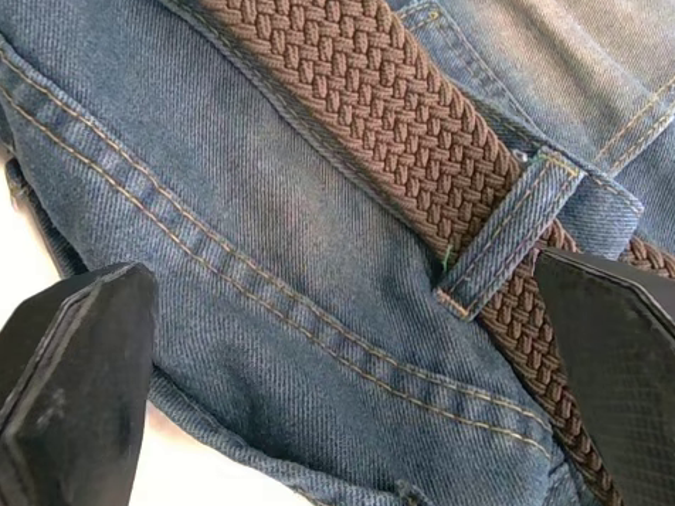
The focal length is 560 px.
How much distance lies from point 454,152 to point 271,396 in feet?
0.226

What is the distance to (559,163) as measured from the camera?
0.124 metres

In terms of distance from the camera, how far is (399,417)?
0.125m

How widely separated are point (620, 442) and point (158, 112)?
11.0 cm

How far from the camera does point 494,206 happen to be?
13.1 cm

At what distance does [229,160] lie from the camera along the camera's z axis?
5.12 inches

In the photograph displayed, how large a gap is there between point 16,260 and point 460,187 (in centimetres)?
10.9

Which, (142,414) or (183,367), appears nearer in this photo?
(142,414)

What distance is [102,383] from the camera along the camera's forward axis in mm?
73

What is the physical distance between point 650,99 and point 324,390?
0.410 feet

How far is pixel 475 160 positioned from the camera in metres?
0.130

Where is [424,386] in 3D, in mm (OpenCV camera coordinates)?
(19, 29, 127)

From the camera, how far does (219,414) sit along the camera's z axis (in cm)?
12.0

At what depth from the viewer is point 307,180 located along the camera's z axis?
134 mm

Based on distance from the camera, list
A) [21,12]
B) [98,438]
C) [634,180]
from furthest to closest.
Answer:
1. [634,180]
2. [21,12]
3. [98,438]

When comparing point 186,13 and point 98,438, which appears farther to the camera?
point 186,13

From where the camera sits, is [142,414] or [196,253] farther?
[196,253]

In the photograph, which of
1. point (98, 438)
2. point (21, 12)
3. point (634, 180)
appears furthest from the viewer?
point (634, 180)

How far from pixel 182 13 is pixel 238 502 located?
0.115 m

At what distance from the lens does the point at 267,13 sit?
12.6 centimetres

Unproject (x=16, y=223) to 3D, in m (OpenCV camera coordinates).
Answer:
(-0.082, -0.007, 0.136)

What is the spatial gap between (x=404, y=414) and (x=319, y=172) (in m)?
0.059

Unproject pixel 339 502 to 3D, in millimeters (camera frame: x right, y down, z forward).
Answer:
(0, 51, 117)
